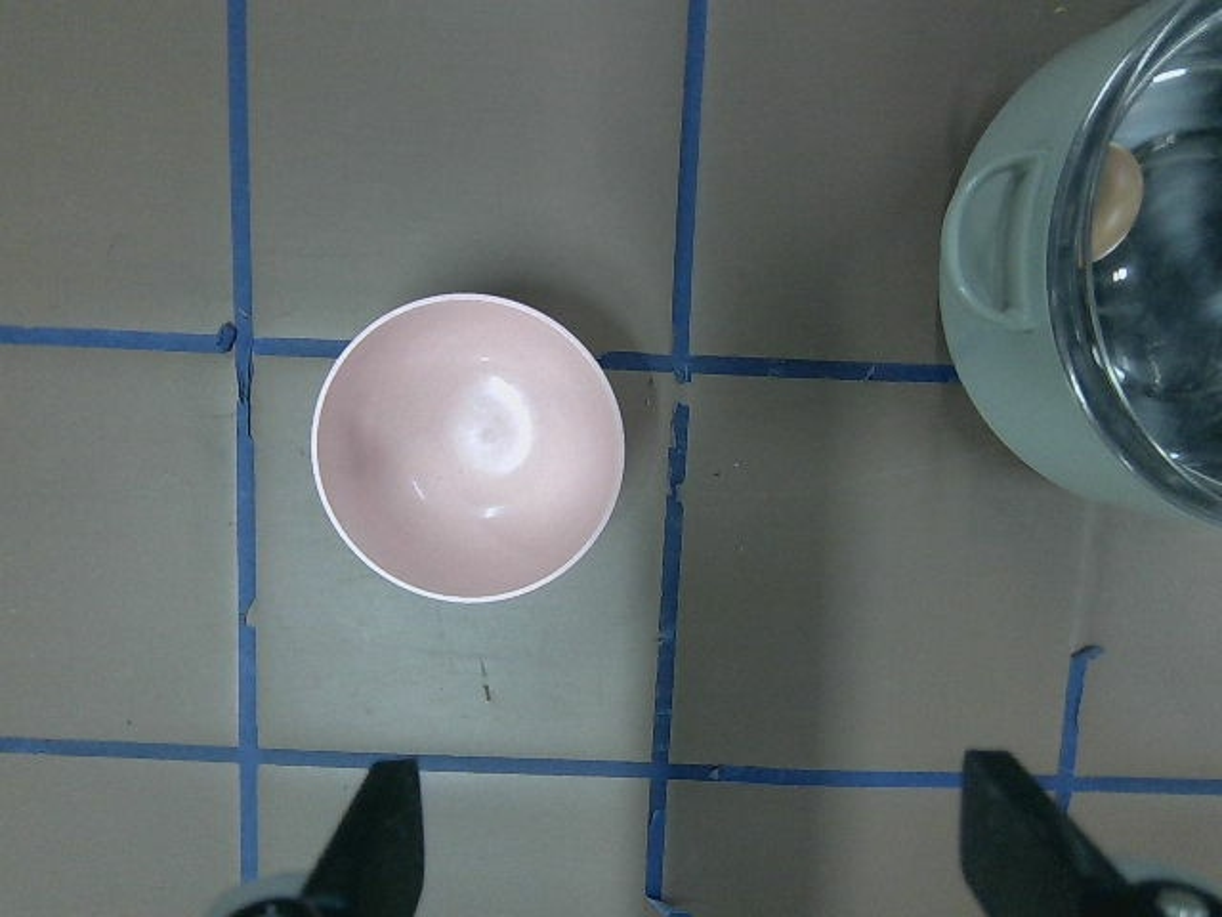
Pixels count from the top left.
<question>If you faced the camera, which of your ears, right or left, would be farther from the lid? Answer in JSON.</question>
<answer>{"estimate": "right"}</answer>
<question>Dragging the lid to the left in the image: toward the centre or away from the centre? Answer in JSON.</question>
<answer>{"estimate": "toward the centre"}</answer>
